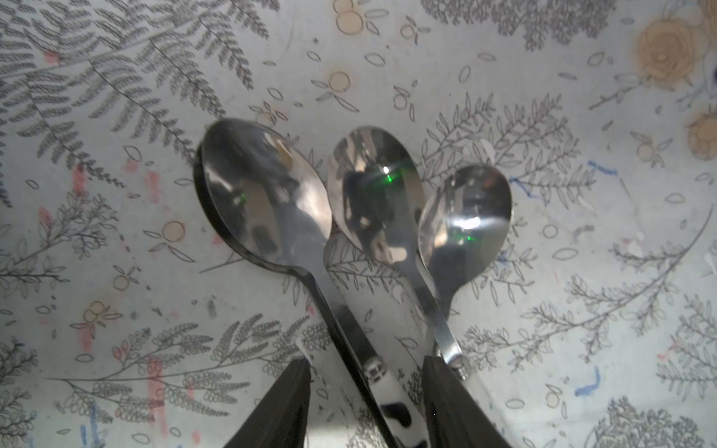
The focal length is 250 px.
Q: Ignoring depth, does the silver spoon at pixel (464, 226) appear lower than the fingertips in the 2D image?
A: no
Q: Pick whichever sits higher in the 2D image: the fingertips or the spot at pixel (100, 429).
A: the fingertips
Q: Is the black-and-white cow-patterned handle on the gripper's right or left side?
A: right
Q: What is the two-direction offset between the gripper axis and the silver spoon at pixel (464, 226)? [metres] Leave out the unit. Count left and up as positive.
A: [-0.037, 0.046]
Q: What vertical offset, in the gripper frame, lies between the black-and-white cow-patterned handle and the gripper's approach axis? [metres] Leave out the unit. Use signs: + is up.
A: -0.009
